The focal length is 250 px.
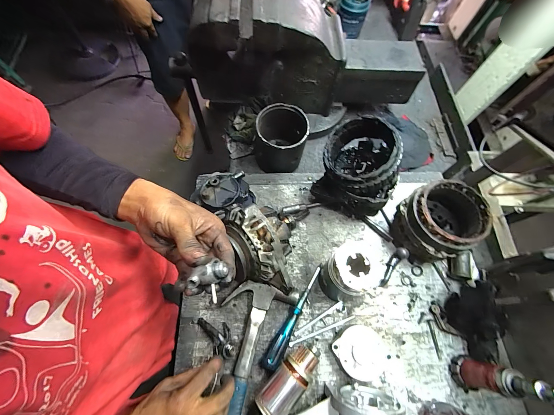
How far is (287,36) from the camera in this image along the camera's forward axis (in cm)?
42.9

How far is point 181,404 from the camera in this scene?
30.5 centimetres

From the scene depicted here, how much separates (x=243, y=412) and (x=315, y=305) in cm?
20.3

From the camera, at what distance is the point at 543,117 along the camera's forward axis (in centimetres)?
30.3

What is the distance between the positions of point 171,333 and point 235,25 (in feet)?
1.77

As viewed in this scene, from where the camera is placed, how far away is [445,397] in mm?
407

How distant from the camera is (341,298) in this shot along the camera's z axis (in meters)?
0.46

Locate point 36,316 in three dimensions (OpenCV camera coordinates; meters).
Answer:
(-0.206, 0.094, 0.211)

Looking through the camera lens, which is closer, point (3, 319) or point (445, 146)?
point (3, 319)

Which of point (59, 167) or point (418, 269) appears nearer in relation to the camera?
point (59, 167)

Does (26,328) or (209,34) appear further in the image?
(209,34)

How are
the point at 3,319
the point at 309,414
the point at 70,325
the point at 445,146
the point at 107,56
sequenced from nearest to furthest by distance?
1. the point at 3,319
2. the point at 70,325
3. the point at 309,414
4. the point at 445,146
5. the point at 107,56

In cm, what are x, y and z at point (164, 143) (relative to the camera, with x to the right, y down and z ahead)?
(-74.3, -42.2, 162.6)

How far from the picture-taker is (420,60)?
1.868 ft

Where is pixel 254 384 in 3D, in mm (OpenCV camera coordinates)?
(-37, 293, 406)

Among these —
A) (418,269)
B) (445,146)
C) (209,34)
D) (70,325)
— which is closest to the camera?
(70,325)

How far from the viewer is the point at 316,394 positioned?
40.3 centimetres

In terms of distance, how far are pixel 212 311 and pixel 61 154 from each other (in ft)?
1.08

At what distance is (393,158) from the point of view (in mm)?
392

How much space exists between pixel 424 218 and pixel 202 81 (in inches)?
21.77

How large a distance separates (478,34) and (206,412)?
2.83m

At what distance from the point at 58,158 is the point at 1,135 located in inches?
2.05

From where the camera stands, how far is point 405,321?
452 millimetres
